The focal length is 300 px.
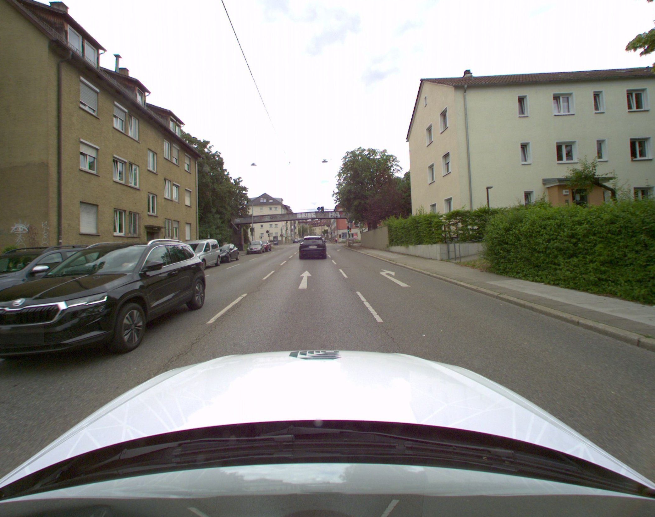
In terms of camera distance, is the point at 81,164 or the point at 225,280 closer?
the point at 225,280

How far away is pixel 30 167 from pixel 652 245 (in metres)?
18.6

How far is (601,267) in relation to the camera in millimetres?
6919

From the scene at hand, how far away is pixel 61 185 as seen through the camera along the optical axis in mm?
11897

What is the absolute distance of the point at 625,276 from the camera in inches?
252

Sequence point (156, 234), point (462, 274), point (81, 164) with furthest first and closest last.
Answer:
point (156, 234) → point (81, 164) → point (462, 274)

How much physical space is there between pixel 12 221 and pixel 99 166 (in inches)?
172

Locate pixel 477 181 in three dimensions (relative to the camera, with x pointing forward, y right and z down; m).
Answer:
(18.50, 8.91, -4.59)

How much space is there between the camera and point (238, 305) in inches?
288

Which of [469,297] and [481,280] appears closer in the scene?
[469,297]

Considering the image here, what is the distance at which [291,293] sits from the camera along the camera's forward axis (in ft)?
27.6

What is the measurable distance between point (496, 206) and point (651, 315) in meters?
14.7

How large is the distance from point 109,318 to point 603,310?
8.01 metres

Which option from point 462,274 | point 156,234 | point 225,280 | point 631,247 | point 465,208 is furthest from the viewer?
point 156,234

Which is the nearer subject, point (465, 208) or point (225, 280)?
point (225, 280)

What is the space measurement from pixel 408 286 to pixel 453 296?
1655 millimetres

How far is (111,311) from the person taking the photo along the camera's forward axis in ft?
13.7

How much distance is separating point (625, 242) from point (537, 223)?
2235 mm

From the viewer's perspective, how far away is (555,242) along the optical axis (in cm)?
799

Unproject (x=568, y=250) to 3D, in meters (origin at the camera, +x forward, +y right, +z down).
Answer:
(7.69, 5.75, -0.22)

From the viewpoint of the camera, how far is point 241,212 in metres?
59.1

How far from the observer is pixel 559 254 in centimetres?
793

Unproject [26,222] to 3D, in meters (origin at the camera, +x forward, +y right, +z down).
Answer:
(11.25, -11.86, -1.40)
